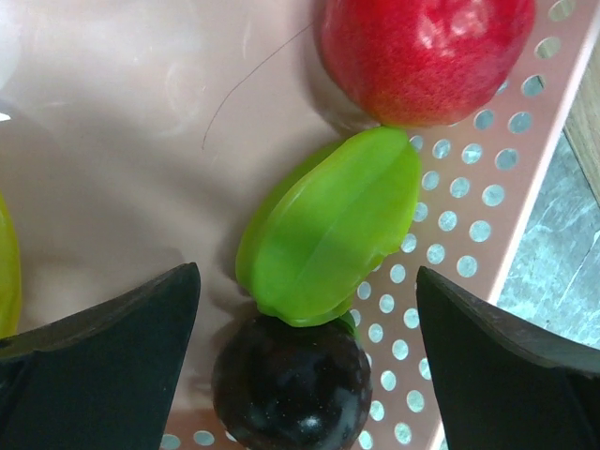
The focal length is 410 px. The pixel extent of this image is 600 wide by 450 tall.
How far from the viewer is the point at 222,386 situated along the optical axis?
15.4 cm

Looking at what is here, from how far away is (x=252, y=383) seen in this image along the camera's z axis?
0.479 ft

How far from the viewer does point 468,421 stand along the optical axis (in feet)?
0.307

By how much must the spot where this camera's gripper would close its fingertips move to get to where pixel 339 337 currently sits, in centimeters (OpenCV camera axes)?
(1.3, 2.6, 1.0)

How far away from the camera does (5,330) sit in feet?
0.349

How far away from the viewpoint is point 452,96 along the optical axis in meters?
0.136

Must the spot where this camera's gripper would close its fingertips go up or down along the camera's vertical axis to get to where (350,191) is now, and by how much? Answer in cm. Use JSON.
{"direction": "up", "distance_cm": 3.0}

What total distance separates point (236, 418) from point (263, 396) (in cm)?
1.5

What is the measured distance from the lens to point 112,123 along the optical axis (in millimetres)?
143

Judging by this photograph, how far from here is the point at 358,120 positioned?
0.633 feet

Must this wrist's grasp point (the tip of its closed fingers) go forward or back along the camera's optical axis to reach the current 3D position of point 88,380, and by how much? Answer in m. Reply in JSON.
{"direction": "back", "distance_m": 0.067}

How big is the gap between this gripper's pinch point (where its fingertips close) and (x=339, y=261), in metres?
0.013

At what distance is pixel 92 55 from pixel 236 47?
0.051 metres

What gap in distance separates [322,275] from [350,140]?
0.168 feet

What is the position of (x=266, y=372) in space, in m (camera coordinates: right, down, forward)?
(-0.012, 0.053, 0.147)

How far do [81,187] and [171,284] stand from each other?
0.051 metres

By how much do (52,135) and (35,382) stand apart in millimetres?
94

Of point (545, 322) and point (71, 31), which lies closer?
point (71, 31)

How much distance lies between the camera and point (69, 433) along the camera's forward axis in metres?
0.077

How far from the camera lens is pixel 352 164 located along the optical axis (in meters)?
0.145

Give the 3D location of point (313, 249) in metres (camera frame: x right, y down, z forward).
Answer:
(0.005, 0.009, 0.144)

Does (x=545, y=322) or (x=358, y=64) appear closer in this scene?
(x=358, y=64)

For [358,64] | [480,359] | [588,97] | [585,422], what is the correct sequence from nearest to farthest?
[585,422] → [480,359] → [358,64] → [588,97]

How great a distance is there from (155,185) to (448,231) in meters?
0.118

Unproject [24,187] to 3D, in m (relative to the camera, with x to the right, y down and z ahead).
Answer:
(-0.088, -0.012, 0.134)

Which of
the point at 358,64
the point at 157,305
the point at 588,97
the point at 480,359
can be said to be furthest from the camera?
the point at 588,97

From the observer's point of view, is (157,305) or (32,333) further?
(157,305)
